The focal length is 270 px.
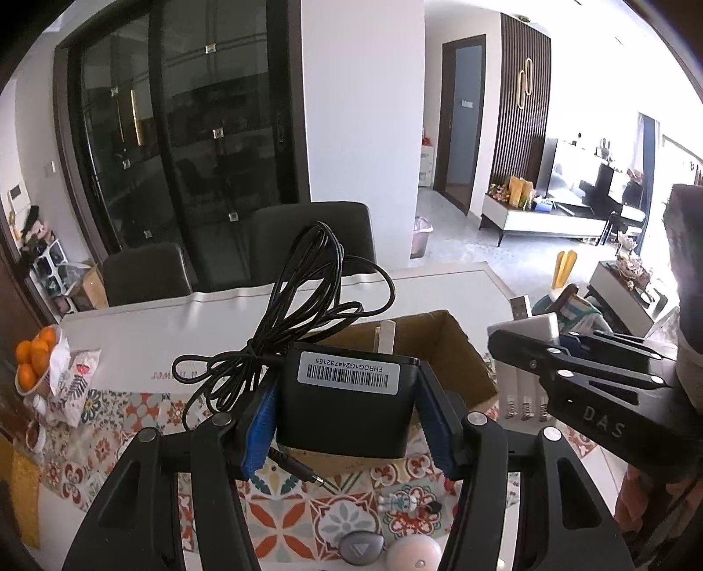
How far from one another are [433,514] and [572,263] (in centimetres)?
171.6

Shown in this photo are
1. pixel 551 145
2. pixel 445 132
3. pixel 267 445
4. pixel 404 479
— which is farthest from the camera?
pixel 445 132

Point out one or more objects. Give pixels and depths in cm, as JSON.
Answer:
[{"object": "small figurine", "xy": [404, 502], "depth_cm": 27.0}, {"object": "open cardboard box", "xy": [448, 351], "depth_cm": 36.1}, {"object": "black power adapter", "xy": [346, 395], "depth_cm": 9.4}]

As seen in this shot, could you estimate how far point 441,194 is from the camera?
3333mm

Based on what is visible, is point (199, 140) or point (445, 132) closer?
point (199, 140)

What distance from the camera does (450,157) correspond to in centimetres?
309.0

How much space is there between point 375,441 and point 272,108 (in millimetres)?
1467

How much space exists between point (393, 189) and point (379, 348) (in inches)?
56.17

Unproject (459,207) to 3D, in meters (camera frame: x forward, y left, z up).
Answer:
(2.948, -1.345, 1.104)

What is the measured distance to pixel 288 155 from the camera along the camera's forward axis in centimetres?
123.3

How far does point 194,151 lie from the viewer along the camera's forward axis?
1.128 meters

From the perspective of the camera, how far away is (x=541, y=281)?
1.844 m

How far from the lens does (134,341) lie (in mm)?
503

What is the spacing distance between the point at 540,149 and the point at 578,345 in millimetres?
3030

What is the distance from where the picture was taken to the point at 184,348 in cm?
49.8

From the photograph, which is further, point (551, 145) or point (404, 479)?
point (551, 145)

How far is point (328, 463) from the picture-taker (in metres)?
0.254

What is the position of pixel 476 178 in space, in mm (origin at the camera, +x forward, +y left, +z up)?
(2384, -1326, 1243)
